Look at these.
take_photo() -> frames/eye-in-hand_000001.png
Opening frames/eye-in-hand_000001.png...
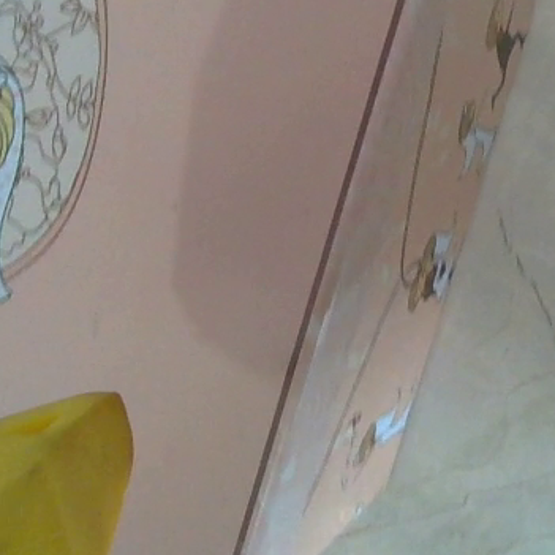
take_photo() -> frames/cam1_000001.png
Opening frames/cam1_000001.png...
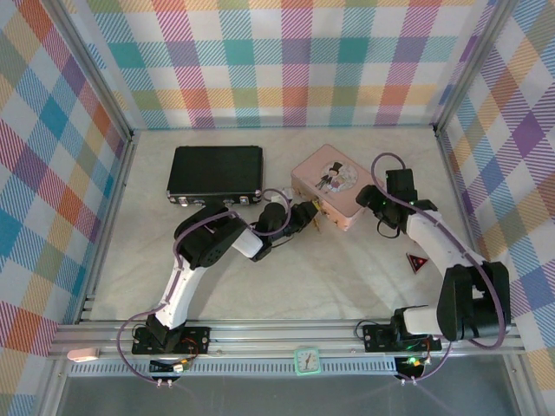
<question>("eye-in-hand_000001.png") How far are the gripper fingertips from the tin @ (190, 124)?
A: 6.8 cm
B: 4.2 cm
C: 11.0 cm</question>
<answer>A: 6.8 cm</answer>
